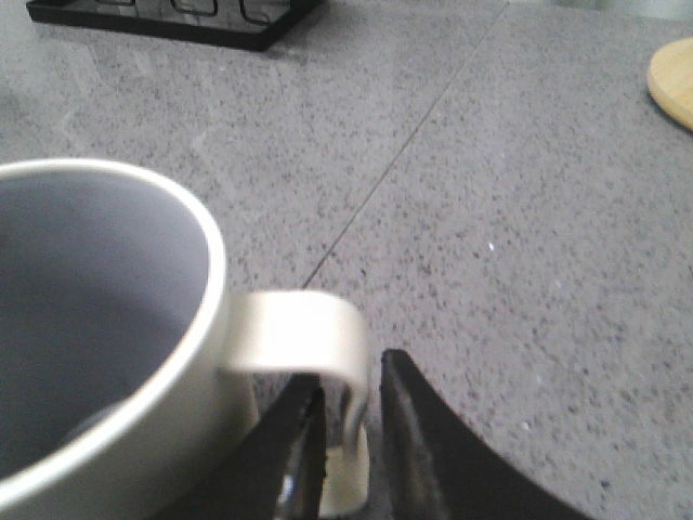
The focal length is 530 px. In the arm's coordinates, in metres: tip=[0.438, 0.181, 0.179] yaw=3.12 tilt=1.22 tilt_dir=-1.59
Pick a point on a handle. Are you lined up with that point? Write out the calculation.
Handle: at (298, 330)
Where the gripper would land if lowered straight down: (357, 393)
Offset right in the picture: about -0.010 m
Offset up in the picture: about -0.004 m
Picture right, in the arm's axes = (cos(yaw), sin(yaw)) = (cos(3.12), sin(3.12)) = (-1.000, 0.022)
Picture up, in the arm's axes = (-sin(yaw), cos(yaw)) = (-0.022, -1.000)
Move = offset right * picture right + offset up * picture up = -0.010 * (-1.000, 0.022) + (-0.004) * (-0.022, -1.000) = (0.010, 0.004) m
Target = tip + move = (0.438, 0.181) + (0.010, 0.004) = (0.448, 0.185) m
Distance to move = sqrt(0.010^2 + 0.004^2) = 0.011 m
Lined up (within 0.02 m)? 0.011 < 0.02, so yes
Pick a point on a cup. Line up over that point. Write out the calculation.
Cup: at (109, 326)
Where the gripper would land if lowered straight down: (357, 393)
Offset right in the picture: about -0.067 m
Offset up in the picture: about 0.030 m
Picture right, in the arm's axes = (cos(yaw), sin(yaw)) = (cos(3.12), sin(3.12)) = (-1.000, 0.022)
Picture up, in the arm's axes = (-sin(yaw), cos(yaw)) = (-0.022, -1.000)
Move = offset right * picture right + offset up * picture up = -0.067 * (-1.000, 0.022) + 0.030 * (-0.022, -1.000) = (0.066, -0.031) m
Target = tip + move = (0.438, 0.181) + (0.066, -0.031) = (0.504, 0.150) m
Distance to move = sqrt(0.066^2 + (-0.031)^2) = 0.073 m
Already lined up (within 0.02 m)? 0.073 >= 0.02, so no
